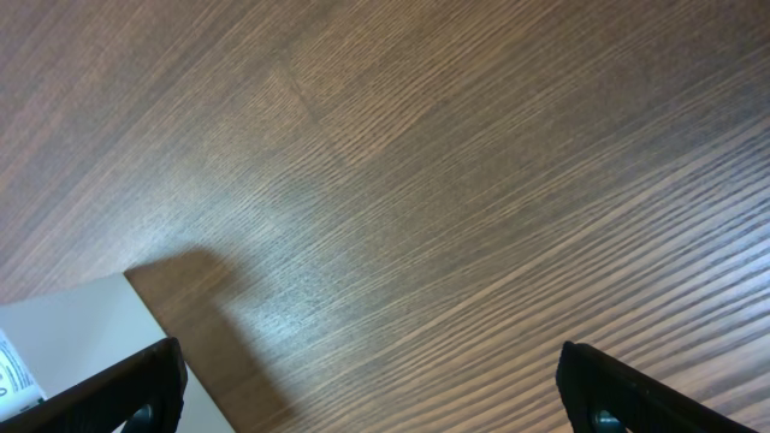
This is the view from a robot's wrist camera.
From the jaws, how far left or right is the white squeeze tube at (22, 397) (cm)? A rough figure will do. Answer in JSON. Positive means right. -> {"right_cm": -24}
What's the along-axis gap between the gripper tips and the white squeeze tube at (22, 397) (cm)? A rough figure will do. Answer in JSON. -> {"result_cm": 11}
